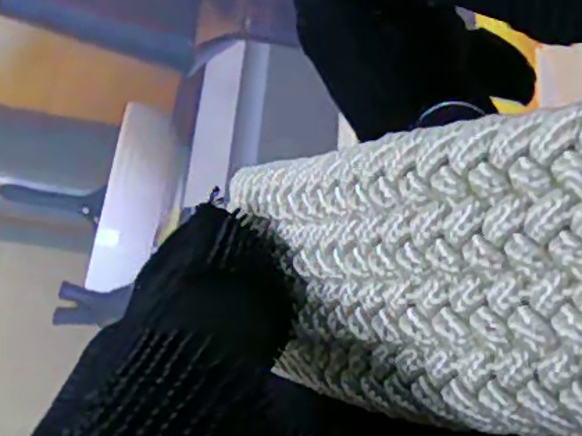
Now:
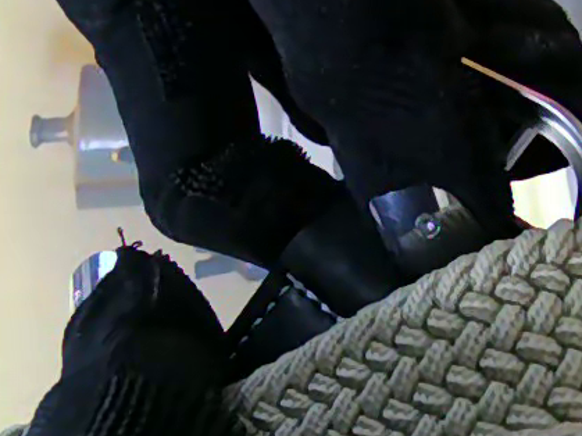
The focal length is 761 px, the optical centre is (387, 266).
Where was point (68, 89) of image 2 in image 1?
out of view
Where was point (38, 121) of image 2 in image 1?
out of view
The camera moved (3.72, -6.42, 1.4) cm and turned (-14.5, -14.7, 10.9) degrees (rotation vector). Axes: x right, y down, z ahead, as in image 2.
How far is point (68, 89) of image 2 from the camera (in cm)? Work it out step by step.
Match in image 1: out of view, so can't triangulate
Depth ≈ 49.2 cm
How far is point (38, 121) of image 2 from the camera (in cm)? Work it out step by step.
Match in image 1: out of view, so can't triangulate
Depth ≈ 48.6 cm
